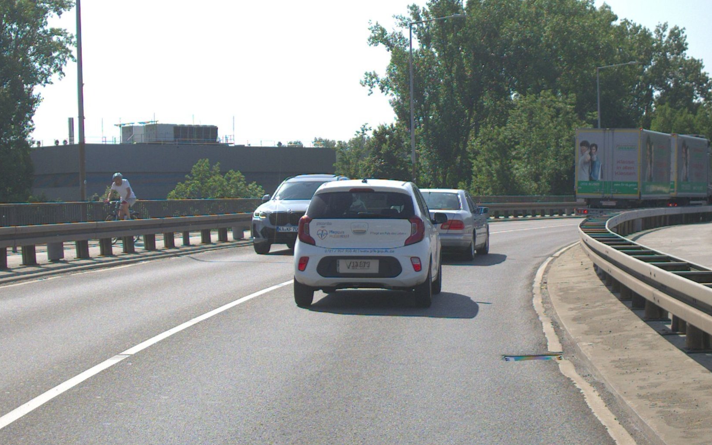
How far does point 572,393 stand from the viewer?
1009 centimetres

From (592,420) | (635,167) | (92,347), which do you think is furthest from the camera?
(635,167)

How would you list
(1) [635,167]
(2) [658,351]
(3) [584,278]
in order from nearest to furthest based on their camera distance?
(2) [658,351]
(3) [584,278]
(1) [635,167]

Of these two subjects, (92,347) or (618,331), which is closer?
(92,347)

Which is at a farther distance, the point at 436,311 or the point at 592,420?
the point at 436,311

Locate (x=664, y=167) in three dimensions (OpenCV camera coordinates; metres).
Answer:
(11.82, -2.08, 57.14)

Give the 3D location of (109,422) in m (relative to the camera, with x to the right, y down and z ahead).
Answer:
(-1.45, 1.17, 8.77)

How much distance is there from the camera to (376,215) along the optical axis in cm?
1653

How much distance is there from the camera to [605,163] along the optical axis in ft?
183

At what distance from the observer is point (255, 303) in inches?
675

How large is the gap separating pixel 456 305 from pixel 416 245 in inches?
48.7

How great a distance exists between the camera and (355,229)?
54.2 ft

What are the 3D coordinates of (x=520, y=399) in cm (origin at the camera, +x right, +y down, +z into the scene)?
(111, 119, 1009)

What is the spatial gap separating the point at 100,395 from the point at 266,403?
1085 mm

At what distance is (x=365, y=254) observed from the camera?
1645 cm

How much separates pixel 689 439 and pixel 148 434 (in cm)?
299

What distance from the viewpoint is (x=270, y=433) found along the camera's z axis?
8.47 m

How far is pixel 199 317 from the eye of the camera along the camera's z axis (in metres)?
15.4

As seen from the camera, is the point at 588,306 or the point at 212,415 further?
the point at 588,306

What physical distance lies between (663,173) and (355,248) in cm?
4230

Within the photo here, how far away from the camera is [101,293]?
18457mm

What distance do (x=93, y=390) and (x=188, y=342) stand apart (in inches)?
118

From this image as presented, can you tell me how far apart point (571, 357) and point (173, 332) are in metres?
3.72
